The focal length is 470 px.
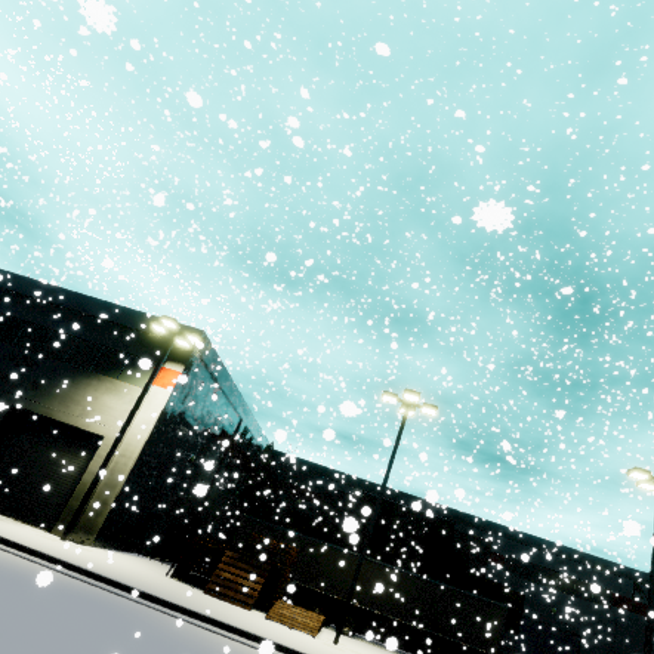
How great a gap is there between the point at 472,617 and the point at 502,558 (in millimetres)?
17110

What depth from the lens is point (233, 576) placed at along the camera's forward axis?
17.7 m

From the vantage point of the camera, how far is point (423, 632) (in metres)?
20.1

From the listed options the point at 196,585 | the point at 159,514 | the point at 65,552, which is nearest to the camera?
the point at 65,552

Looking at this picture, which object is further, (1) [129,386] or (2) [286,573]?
(1) [129,386]

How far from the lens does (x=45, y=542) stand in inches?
632

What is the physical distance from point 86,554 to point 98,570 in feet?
11.1

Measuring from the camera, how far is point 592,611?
115ft

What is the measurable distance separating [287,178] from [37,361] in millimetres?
20611

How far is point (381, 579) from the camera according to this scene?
78.5 feet

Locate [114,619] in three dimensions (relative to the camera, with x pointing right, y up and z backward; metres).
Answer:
(-4.61, -6.42, -9.88)

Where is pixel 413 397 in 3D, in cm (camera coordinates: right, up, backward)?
(365, -306, -1930)

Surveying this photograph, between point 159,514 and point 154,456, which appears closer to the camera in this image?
point 154,456

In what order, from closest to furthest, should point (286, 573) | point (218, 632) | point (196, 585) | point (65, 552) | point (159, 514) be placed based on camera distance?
1. point (218, 632)
2. point (65, 552)
3. point (196, 585)
4. point (286, 573)
5. point (159, 514)

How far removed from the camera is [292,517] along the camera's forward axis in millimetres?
30265

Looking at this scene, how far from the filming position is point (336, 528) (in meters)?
29.7

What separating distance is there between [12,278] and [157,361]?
9.64 meters

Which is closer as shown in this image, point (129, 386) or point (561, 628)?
point (129, 386)

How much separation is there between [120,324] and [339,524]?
19317 millimetres

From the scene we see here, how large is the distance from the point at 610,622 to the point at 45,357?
146ft

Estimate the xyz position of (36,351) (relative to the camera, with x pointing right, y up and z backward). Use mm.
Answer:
(-14546, -1486, -24828)

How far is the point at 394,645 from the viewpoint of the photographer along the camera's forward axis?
5611mm

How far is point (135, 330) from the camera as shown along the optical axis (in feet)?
82.0
